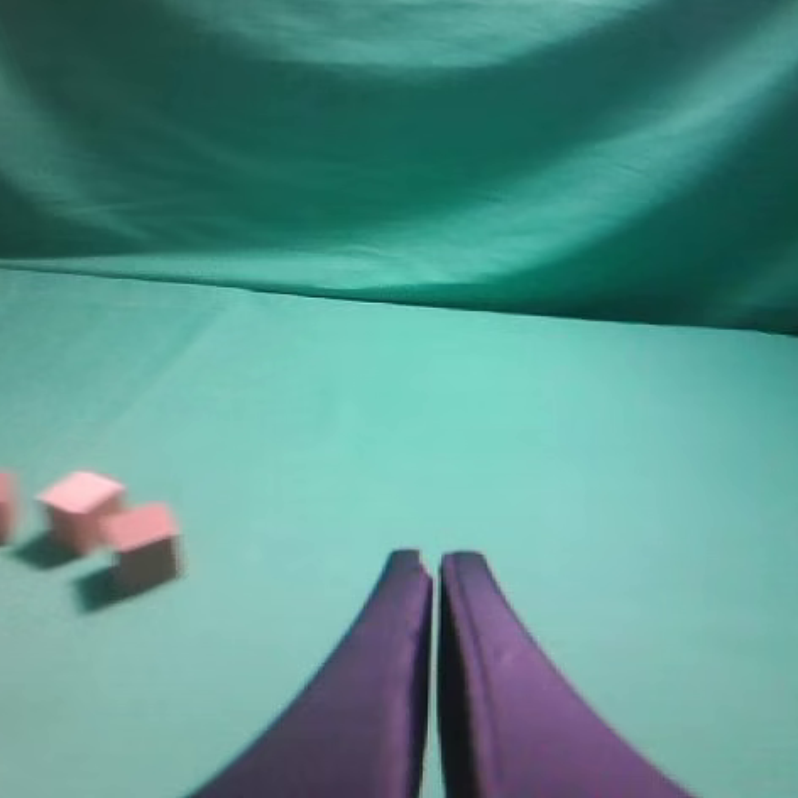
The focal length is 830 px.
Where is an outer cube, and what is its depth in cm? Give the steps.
Position in the image: (141, 535)
Opposite edges: (134, 509), (153, 583)
Size in the image = √((153 - 134)² + (583 - 509)²) = 76 px
Physical size ≈ 4.0 cm
Distance = focal length · physical size / size in the image = 830 · 4.0 / 76 = 43.7 cm
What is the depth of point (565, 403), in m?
0.564
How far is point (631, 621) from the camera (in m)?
0.387
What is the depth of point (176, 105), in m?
0.754
